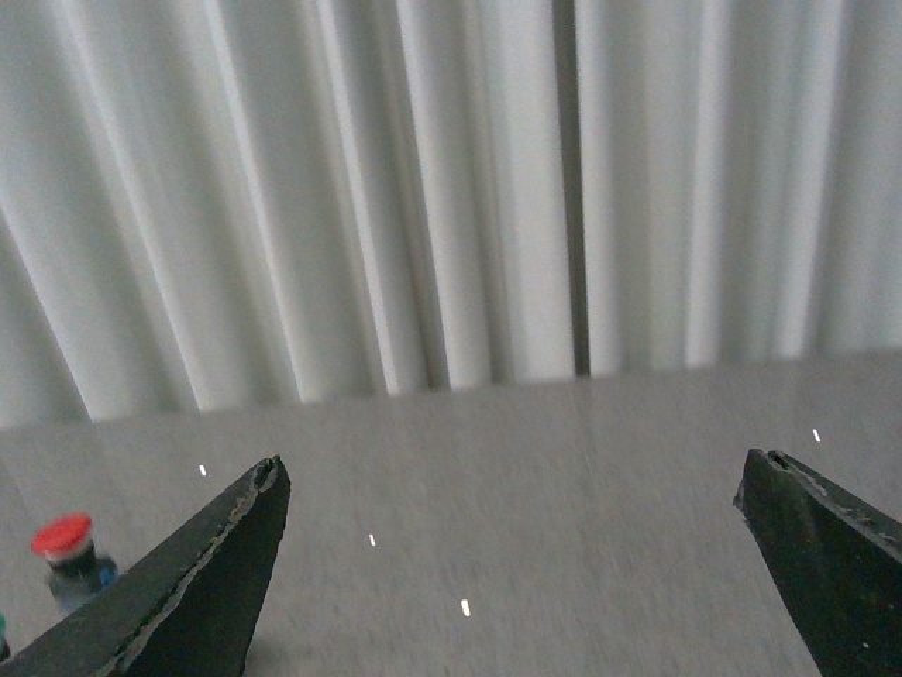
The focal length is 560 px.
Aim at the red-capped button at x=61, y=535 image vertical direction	Down.
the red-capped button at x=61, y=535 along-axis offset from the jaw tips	0.172 m.
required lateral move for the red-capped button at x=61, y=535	Left.
